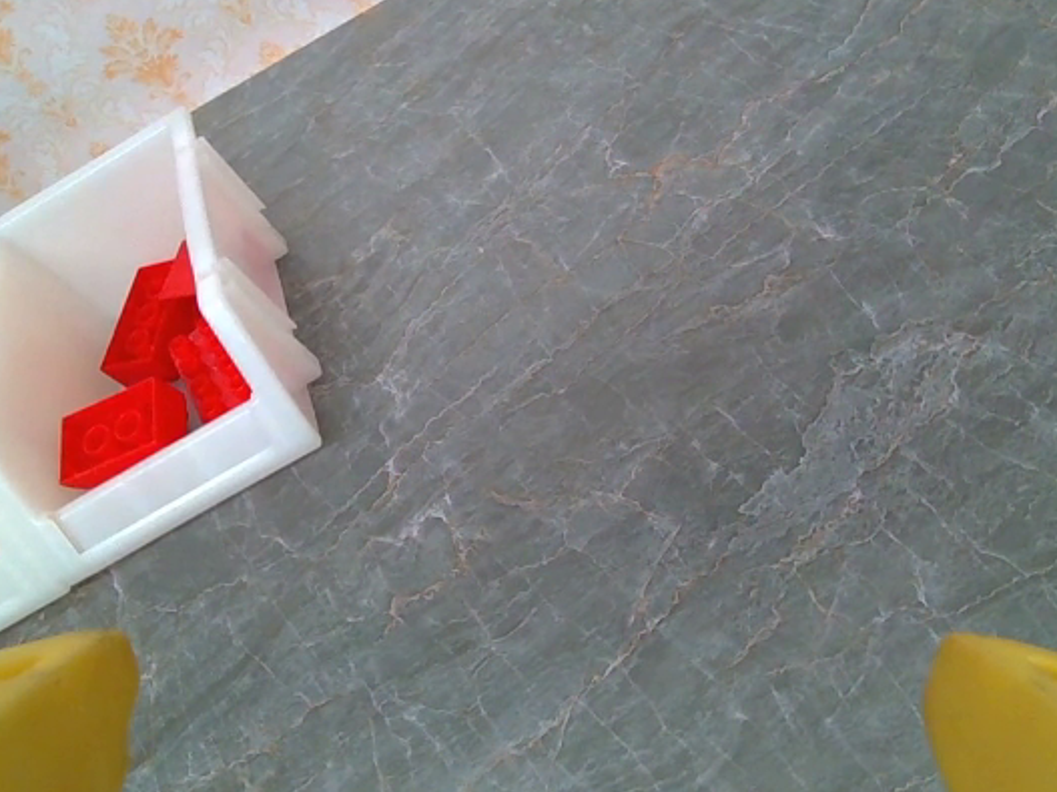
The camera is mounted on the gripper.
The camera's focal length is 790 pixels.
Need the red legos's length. 2.2 in
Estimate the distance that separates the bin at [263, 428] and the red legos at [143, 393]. 2.7 in
